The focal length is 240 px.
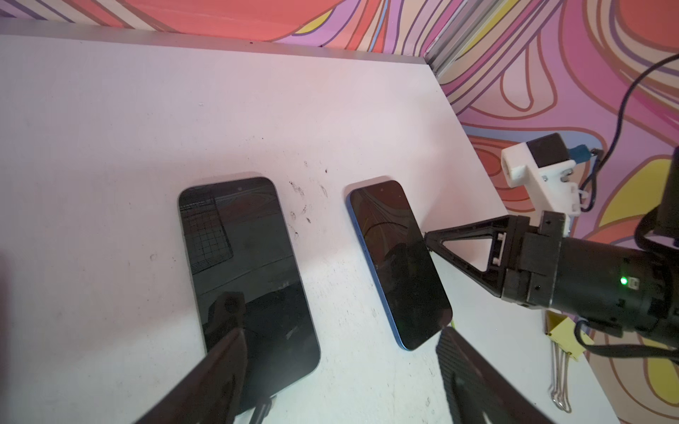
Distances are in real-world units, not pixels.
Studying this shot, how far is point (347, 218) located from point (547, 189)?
0.602 ft

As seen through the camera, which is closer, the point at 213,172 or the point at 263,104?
the point at 213,172

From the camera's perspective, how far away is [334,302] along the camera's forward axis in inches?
7.91

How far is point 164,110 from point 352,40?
10.49 inches

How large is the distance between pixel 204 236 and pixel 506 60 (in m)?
0.462

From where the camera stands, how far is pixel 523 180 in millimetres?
235

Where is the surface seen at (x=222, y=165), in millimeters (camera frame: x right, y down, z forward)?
(-100, -34, 201)

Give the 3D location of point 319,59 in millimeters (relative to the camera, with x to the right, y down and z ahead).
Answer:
(-26, -175, 297)

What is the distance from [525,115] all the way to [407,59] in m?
0.201

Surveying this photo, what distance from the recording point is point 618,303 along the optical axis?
0.539ft

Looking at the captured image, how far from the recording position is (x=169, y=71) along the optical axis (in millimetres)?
210

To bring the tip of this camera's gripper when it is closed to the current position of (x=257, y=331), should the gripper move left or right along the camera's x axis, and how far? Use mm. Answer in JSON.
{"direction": "left", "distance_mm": 58}

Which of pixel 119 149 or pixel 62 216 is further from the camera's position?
pixel 119 149

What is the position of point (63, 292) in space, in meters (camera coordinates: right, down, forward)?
(-0.160, 0.045, 0.137)

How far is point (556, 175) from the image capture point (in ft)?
0.719

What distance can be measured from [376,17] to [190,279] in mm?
369

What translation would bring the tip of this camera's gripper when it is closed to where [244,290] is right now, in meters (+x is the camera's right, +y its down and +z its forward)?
(-0.070, 0.005, 0.076)

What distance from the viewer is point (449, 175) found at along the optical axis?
0.321 meters

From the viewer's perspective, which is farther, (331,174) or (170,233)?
(331,174)

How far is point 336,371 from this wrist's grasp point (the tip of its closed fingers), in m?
0.111

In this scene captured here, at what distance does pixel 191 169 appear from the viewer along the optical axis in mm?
190

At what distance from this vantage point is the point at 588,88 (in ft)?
0.978

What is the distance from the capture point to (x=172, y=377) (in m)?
0.143

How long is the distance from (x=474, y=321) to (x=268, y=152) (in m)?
0.268

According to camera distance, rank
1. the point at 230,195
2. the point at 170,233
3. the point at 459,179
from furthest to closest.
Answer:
the point at 459,179
the point at 230,195
the point at 170,233

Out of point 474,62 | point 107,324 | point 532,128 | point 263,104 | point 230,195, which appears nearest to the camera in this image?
point 107,324

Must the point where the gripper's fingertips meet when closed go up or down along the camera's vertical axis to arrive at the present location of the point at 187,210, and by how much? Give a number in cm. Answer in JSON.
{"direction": "up", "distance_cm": 4.9}
